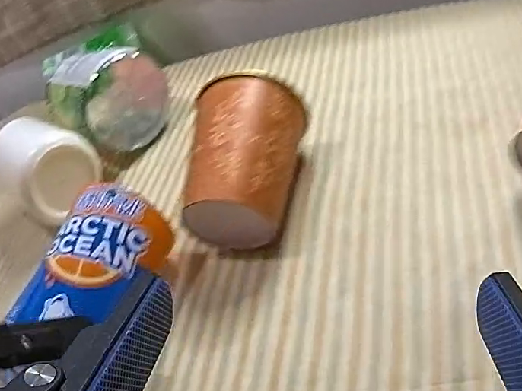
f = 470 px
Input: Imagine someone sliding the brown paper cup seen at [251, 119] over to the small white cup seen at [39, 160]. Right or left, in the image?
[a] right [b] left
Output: [b]
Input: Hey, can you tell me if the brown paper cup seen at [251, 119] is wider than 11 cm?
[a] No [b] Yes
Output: [a]
